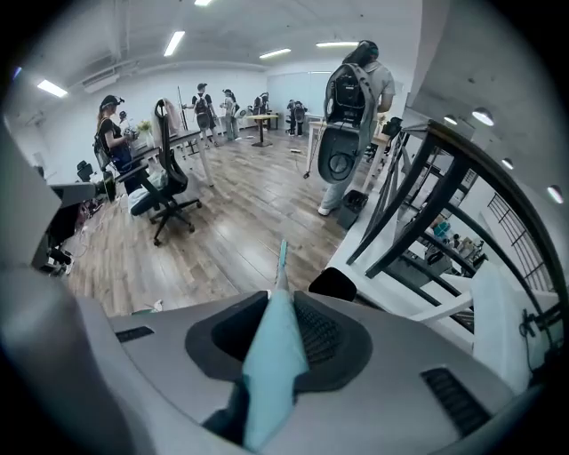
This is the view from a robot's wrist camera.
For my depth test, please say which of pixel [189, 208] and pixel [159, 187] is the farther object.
Pixel [189, 208]
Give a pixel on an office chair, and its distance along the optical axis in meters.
[170, 191], 0.943 meters
